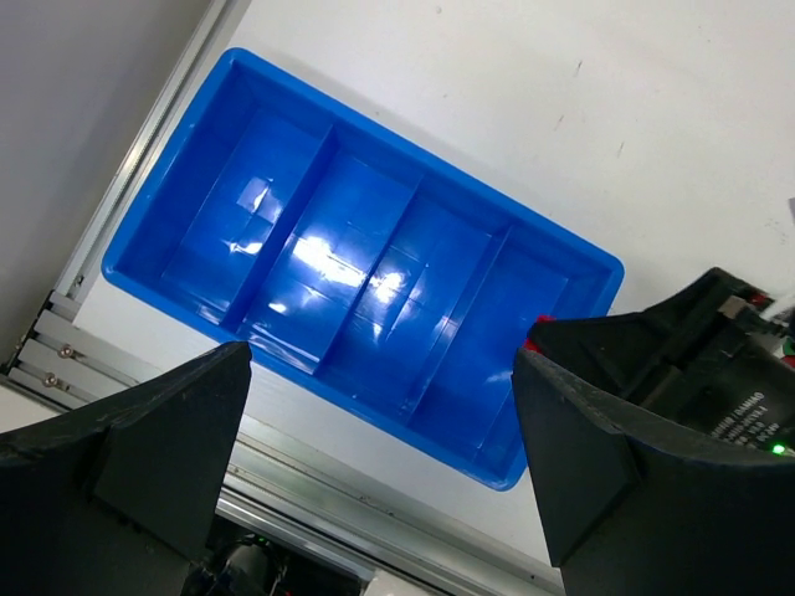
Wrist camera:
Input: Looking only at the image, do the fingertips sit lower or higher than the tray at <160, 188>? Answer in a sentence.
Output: In the image, the fingertips appear lower than the tray at <160, 188>.
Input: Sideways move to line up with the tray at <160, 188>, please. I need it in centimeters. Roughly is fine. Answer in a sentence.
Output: The lateral move that lines the hand up with the tray at <160, 188> is 17 centimeters left.
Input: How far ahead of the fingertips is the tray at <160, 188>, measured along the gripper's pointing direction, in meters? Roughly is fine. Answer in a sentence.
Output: The tray at <160, 188> lies ahead of the gripper tips, along the gripper axis, by 0.21 meters.
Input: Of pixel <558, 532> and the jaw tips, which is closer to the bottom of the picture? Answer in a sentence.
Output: Pixel <558, 532> is closer to the bottom edge than the jaw tips.
